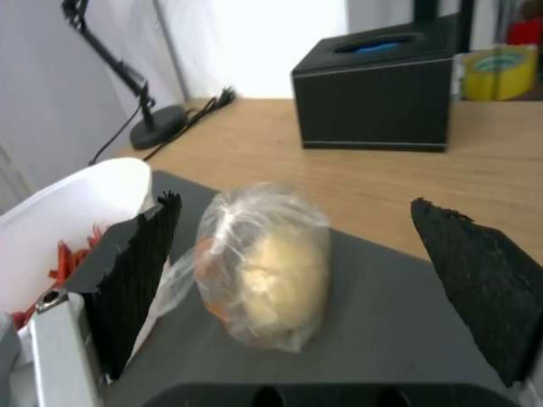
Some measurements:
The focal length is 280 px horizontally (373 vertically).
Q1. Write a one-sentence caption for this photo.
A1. A robot gripper reaches toward a clear plastic bag on a dark mat, with several other items on the wooden table around it.

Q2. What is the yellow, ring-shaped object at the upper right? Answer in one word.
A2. Tape

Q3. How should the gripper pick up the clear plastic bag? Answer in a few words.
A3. Gently, without squashing the contents

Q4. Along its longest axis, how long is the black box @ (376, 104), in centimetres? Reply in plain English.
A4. About 19.4 cm.

